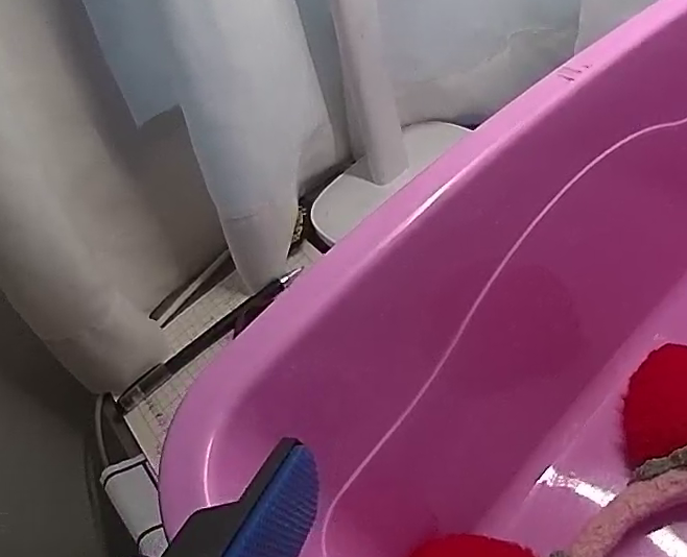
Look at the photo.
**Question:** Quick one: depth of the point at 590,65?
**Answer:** Approximately 8.0in

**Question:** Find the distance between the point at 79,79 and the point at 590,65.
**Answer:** Approximately 11.1in

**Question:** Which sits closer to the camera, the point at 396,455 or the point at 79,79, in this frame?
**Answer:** The point at 396,455

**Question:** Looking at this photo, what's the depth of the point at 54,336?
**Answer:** Approximately 14.1in

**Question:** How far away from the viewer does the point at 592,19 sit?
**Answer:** Approximately 13.8in

